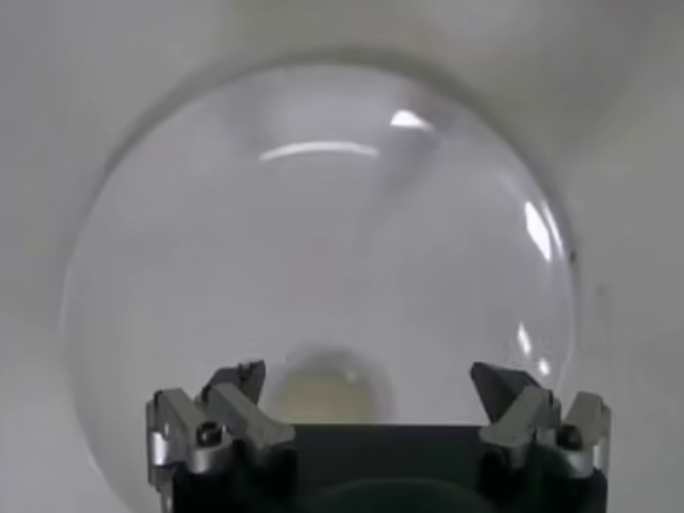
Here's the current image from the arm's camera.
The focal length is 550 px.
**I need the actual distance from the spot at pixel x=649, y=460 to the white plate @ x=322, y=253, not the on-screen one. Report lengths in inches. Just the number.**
11.2

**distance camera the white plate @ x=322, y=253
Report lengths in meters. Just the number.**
0.351

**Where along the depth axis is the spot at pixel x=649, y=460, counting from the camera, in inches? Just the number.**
15.6

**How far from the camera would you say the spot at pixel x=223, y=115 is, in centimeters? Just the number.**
33.1

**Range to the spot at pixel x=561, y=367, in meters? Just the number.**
0.376

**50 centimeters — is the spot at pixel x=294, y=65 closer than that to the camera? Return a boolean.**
true

